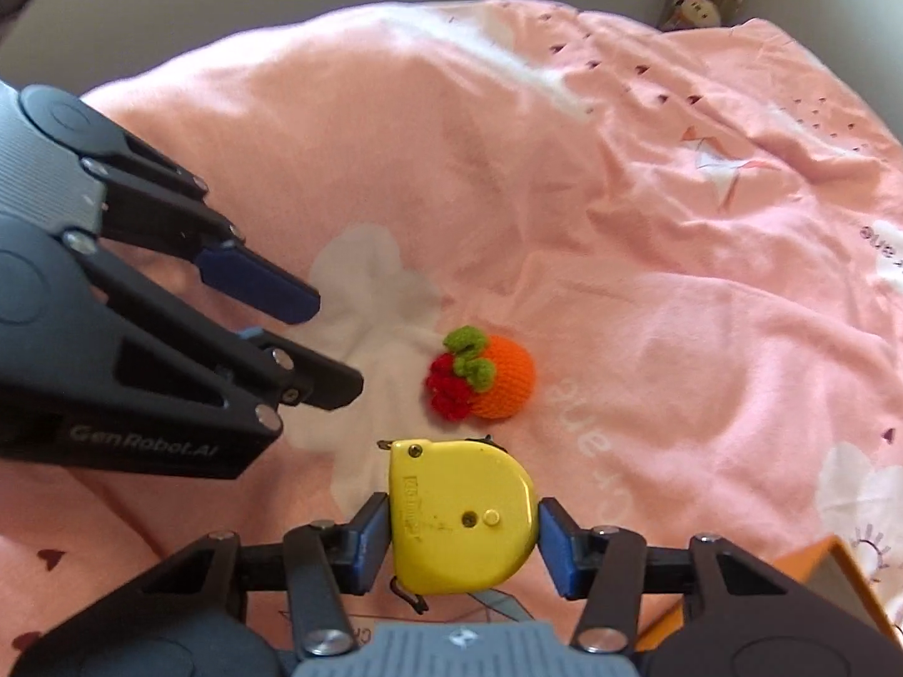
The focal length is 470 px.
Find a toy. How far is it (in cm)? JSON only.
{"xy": [486, 376], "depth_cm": 21.4}
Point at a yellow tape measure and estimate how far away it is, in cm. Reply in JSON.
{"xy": [461, 497], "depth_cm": 14.2}
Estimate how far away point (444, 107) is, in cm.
21.8
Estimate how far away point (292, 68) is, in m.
0.177
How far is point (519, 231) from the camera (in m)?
0.260
